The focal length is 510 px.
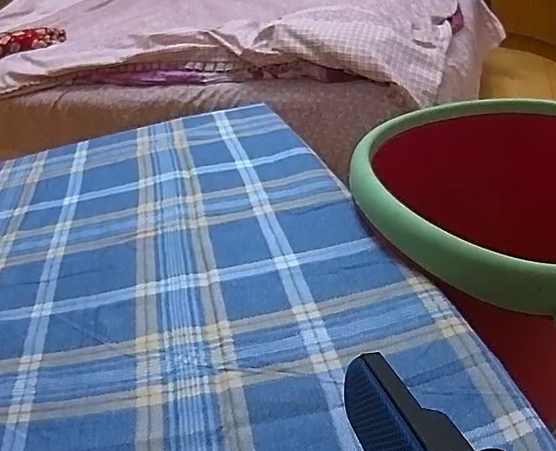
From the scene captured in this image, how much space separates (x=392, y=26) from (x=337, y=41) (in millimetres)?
122

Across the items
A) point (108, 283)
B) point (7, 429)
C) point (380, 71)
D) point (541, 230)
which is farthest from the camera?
point (380, 71)

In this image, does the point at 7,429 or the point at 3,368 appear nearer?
the point at 7,429

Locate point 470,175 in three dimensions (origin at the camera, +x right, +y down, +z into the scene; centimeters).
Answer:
(18.1, -4.4, 45.2)

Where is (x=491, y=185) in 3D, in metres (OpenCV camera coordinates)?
(0.203, -0.036, 0.453)

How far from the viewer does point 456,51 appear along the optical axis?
1.097m

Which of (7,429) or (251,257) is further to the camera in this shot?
(251,257)

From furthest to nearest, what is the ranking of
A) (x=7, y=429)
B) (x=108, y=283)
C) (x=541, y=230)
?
1. (x=541, y=230)
2. (x=108, y=283)
3. (x=7, y=429)

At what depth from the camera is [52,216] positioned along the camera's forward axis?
390mm

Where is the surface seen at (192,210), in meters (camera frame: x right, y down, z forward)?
(-0.063, -0.011, 0.373)

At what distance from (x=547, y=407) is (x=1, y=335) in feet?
1.276

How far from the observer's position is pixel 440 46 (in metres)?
0.948

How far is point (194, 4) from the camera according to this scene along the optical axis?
1.746m

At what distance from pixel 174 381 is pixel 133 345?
3.7 centimetres

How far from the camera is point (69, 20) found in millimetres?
2011

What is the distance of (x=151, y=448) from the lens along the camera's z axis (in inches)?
7.87

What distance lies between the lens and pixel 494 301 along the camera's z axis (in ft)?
0.857

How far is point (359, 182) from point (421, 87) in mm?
582

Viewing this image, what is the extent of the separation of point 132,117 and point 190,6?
32.22 inches

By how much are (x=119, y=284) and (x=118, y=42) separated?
1.069 m

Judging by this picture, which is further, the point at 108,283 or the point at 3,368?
the point at 108,283

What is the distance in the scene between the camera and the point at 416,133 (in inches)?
16.80

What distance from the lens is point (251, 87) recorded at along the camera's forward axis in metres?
0.982
